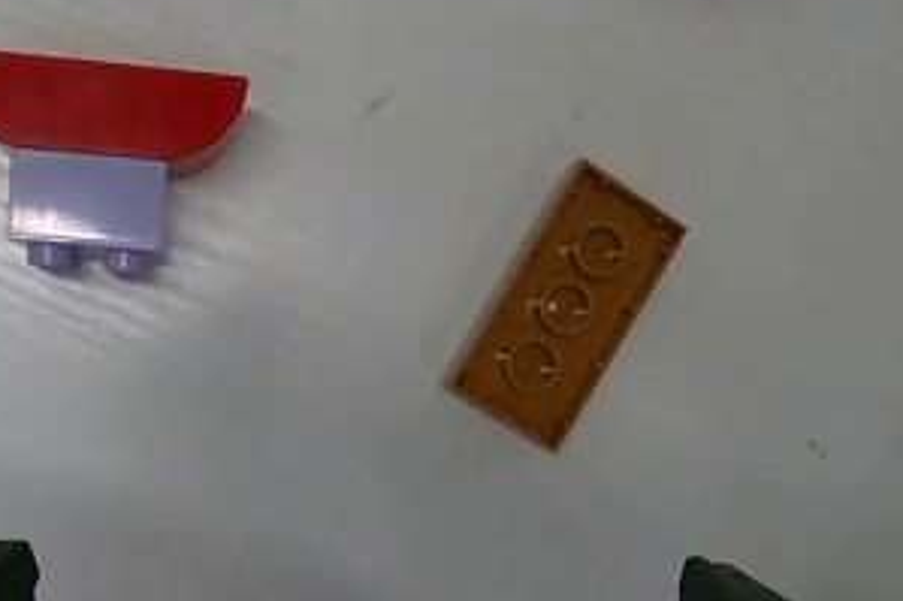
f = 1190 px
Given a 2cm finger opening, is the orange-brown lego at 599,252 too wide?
yep

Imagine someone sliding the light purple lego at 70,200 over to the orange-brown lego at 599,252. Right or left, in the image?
right

